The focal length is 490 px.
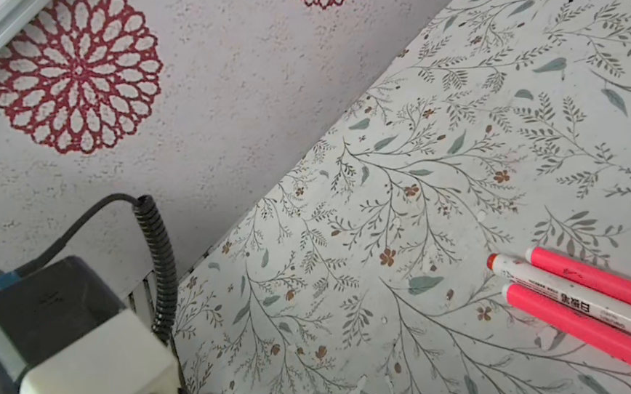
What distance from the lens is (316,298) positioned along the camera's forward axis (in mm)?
513

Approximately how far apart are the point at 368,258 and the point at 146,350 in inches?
15.62

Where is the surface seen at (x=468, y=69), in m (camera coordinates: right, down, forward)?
(0.177, -0.143, 0.584)

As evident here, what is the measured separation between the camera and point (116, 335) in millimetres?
119

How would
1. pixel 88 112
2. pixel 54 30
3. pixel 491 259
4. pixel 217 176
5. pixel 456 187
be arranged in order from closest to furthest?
pixel 491 259 → pixel 456 187 → pixel 54 30 → pixel 88 112 → pixel 217 176

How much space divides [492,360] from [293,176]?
351 millimetres

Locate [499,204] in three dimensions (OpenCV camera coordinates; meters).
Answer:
(0.160, 0.004, 0.454)

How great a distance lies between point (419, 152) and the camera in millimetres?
550

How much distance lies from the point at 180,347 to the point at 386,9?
536 millimetres

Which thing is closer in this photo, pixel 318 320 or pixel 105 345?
pixel 105 345

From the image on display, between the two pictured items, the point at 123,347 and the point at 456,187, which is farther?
the point at 456,187

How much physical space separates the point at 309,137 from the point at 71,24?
1.221 feet

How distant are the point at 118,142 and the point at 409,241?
40.0 centimetres

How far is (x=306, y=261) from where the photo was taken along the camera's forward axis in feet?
1.82

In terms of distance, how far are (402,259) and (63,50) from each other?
0.46 metres

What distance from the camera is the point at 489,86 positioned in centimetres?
54.5

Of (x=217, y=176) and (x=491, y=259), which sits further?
(x=217, y=176)

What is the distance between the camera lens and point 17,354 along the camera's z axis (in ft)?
0.35

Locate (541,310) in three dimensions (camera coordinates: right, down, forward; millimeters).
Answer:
(156, 72, 367)

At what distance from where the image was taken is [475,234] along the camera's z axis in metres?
0.45

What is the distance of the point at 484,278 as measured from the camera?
0.42m

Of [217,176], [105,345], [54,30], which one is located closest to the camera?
[105,345]

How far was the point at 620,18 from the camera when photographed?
0.50m
